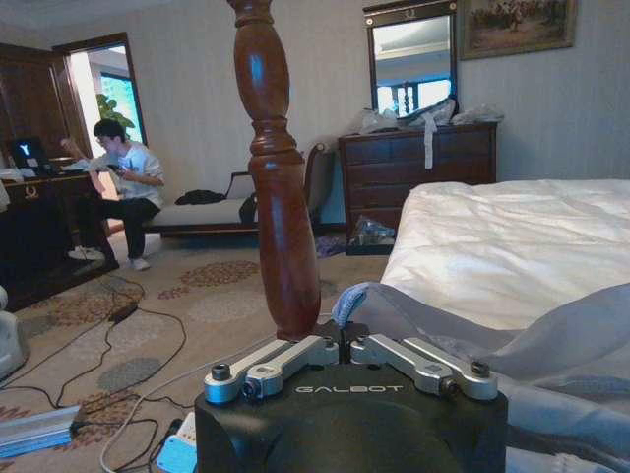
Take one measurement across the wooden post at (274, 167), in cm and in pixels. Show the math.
Physical size: about 8.5 cm
Edge pixels: (250, 171), (303, 164)
Size in pixels = sqrt((303 - 250)^2 + (171 - 164)^2) = 53 px
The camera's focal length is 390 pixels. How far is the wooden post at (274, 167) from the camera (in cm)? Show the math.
Distance from the camera = focal length * physical size / size in pixels = 390 * 8.5 / 53 = 62.5 cm
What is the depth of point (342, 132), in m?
3.249
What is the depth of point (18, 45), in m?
3.686
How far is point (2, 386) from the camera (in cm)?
159.2
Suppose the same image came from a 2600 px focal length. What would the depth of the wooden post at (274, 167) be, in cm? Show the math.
Distance from the camera = focal length * physical size / size in pixels = 2600 * 8.5 / 53 = 417.0 cm
